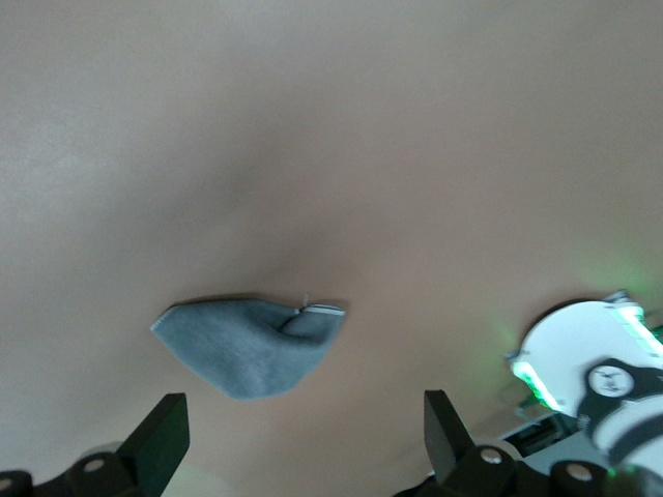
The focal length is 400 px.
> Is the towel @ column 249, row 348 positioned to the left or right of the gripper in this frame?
left
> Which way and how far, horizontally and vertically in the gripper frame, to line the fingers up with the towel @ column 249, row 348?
left: 8.8 cm; down: 9.4 cm
